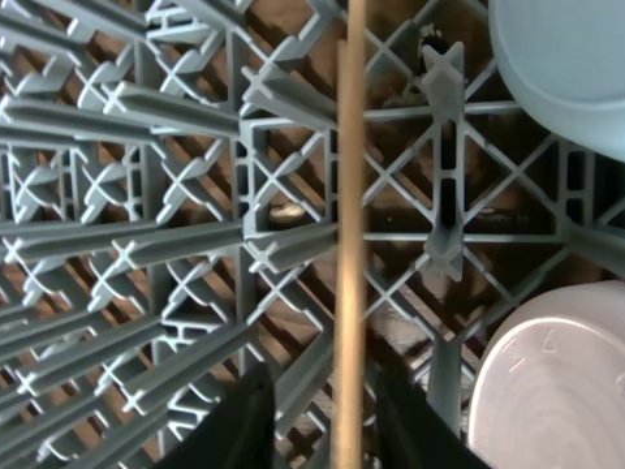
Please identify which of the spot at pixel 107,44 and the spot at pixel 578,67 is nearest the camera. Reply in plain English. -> In the comparison between the spot at pixel 107,44 and the spot at pixel 578,67, the closer to the camera is the spot at pixel 578,67.
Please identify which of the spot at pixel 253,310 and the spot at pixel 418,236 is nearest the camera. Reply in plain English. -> In the comparison between the spot at pixel 253,310 and the spot at pixel 418,236, the closer to the camera is the spot at pixel 418,236.
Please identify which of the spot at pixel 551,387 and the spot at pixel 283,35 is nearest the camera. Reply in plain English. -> In the comparison between the spot at pixel 551,387 and the spot at pixel 283,35, the closer to the camera is the spot at pixel 551,387.
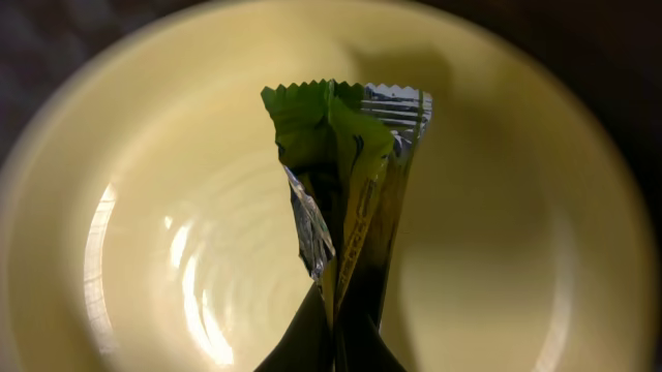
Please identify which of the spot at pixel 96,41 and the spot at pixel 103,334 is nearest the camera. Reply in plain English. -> In the comparison between the spot at pixel 96,41 and the spot at pixel 103,334, the closer to the camera is the spot at pixel 96,41.
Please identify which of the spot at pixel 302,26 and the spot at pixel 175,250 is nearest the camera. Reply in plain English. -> In the comparison between the spot at pixel 302,26 and the spot at pixel 175,250, the closer to the camera is the spot at pixel 302,26.
